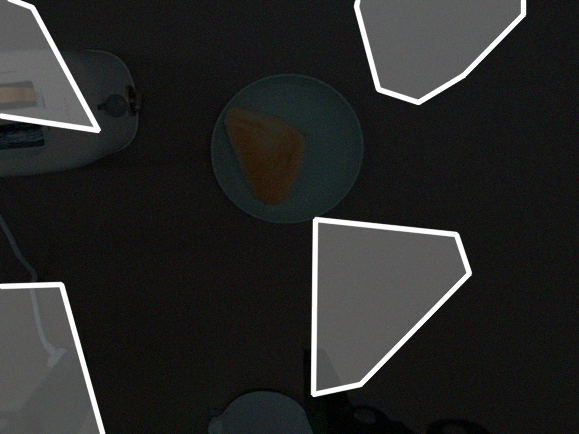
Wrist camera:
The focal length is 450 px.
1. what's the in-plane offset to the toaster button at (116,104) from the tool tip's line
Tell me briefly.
11.0 cm to the left and 11.4 cm up should do it.
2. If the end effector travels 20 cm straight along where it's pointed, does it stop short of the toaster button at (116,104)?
Yes
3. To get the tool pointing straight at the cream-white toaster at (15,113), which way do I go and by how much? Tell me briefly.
Approximately 21.4 cm to the left and 10.4 cm up.
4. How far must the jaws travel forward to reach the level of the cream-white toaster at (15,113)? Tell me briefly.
I'd say 32.3 cm.
